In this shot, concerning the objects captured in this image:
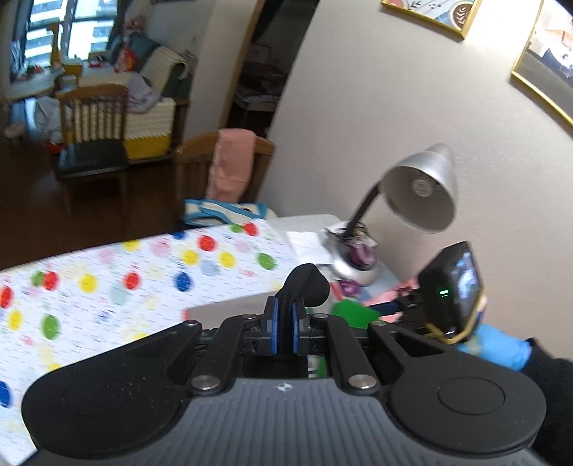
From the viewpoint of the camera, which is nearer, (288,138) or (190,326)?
(190,326)

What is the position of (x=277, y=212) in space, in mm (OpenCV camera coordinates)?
(-28, -119, 1197)

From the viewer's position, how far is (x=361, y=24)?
0.643 meters

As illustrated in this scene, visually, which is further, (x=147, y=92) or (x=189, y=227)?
(x=147, y=92)

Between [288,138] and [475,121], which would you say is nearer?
[475,121]

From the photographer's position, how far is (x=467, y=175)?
560 millimetres

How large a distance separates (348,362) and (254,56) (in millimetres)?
4276

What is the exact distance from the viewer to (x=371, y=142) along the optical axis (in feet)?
2.499

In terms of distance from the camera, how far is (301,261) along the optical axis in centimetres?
65.5

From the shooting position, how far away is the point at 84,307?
1.275 feet

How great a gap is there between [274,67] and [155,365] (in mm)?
3888

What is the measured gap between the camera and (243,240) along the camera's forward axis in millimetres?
650

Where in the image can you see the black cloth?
[307, 285]

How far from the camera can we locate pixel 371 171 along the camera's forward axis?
2.588 feet

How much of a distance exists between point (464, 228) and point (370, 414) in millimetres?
719

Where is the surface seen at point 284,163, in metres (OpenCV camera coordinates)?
(0.006, -0.313, 1.087)

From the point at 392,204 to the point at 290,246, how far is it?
0.301m

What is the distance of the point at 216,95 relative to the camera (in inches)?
70.72
